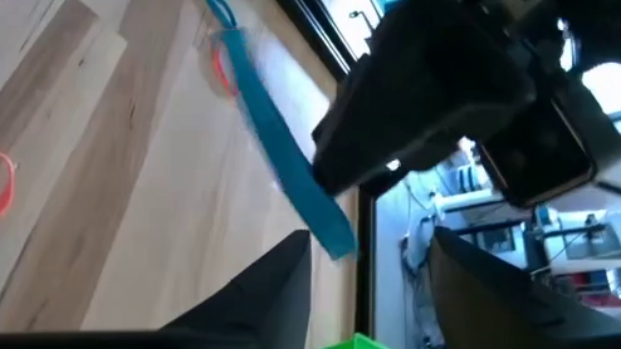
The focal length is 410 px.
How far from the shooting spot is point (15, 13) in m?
0.237

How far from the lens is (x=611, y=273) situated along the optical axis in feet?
9.523

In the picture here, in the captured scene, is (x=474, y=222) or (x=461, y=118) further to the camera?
(x=474, y=222)

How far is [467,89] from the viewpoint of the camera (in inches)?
5.56

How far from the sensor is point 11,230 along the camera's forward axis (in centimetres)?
21.1

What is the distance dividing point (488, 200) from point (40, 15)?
4.245 meters

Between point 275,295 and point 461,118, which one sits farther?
point 461,118

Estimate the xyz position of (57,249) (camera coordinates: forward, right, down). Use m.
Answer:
(0.226, -0.135, 0.040)

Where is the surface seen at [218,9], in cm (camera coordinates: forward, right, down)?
(39.2, -8.7, -15.6)

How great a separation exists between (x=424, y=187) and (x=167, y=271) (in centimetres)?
388.5

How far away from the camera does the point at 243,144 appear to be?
1.263ft

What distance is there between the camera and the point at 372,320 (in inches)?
19.20

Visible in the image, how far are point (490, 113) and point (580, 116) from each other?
6.2cm

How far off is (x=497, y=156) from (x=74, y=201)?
23.1 cm

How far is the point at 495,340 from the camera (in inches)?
2.65

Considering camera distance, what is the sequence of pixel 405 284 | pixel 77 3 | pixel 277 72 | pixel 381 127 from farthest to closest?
pixel 405 284
pixel 277 72
pixel 77 3
pixel 381 127

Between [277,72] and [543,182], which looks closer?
[543,182]

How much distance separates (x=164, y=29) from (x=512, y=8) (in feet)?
0.902

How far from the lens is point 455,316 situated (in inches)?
3.28

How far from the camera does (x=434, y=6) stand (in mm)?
140

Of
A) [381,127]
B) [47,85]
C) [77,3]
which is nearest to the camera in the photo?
[381,127]

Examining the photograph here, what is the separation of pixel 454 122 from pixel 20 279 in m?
0.217

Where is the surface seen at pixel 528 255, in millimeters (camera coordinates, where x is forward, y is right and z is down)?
(3008, 1674, 623)
